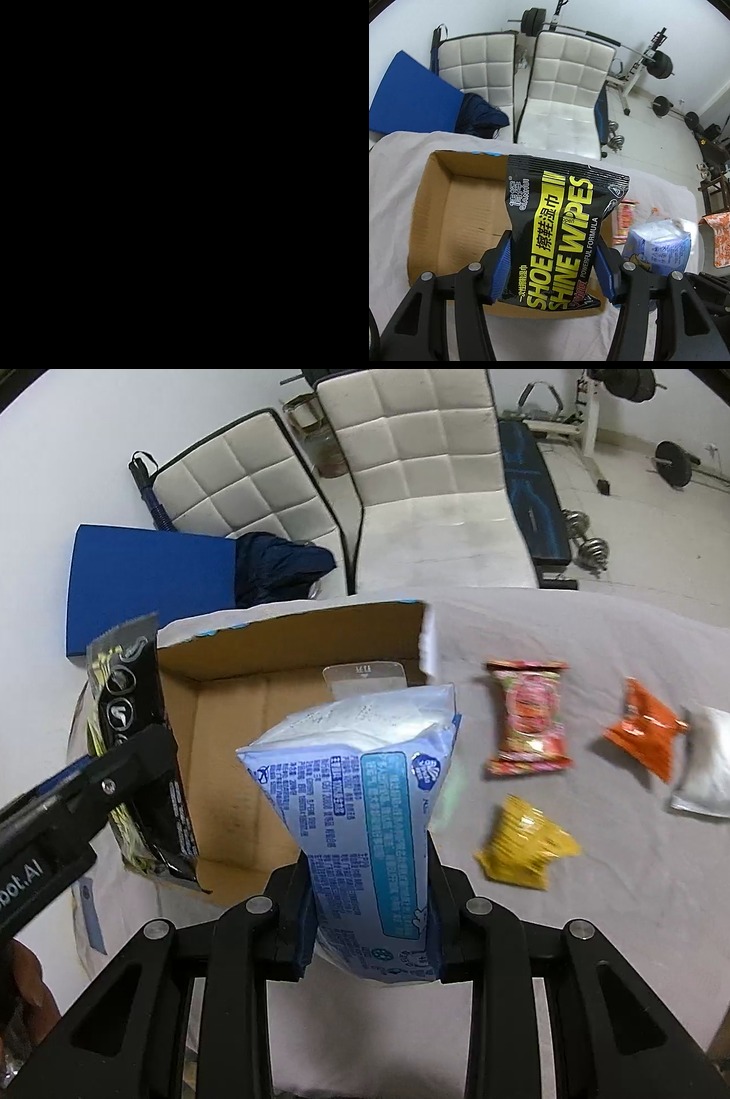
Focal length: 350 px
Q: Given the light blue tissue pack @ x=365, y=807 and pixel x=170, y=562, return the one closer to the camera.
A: the light blue tissue pack @ x=365, y=807
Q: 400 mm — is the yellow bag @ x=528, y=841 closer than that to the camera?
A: yes
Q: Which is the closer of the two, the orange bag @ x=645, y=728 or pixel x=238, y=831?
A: the orange bag @ x=645, y=728
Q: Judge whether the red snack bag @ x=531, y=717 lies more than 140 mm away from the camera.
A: yes
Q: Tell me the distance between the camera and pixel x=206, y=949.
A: roughly 60 mm
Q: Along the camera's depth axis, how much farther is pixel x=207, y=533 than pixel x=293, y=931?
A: roughly 686 mm
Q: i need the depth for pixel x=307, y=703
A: roughly 367 mm
